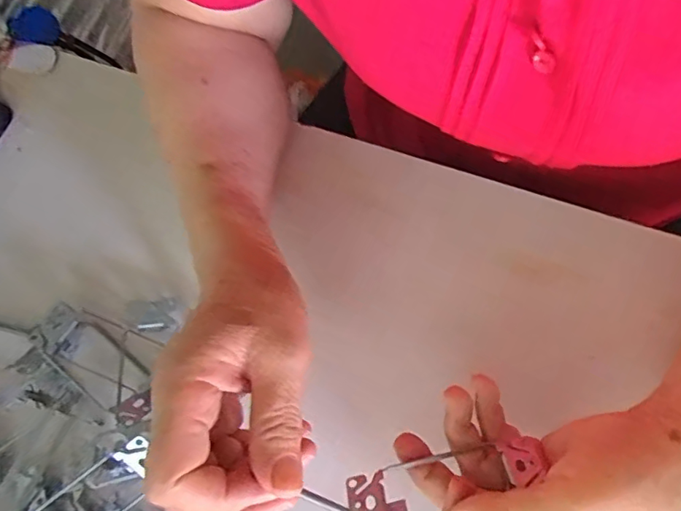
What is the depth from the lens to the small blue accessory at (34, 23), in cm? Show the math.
Edge pixels: (6, 25), (60, 25)
True size across the line of sight ≈ 5.0 cm
Size in the image = 60 - 6 = 54 px
Focal length ≈ 520 px
Depth = focal length * true size / size in the image = 520 * 5.0 / 54 = 48.1 cm
